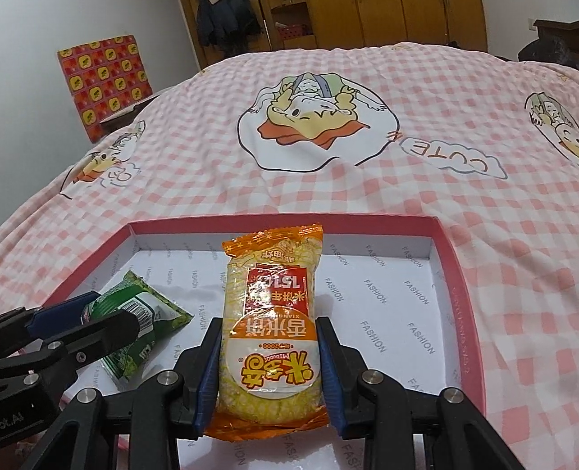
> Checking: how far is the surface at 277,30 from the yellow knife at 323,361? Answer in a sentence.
I can't tell, because I don't see any yellow knife.
> How far away does the orange rice cracker pack sit from the point where this was shot? Answer in a sentence.
The distance from the camera to the orange rice cracker pack is 97 mm.
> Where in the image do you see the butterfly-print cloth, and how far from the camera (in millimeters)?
No butterfly-print cloth in view, so I can't say.
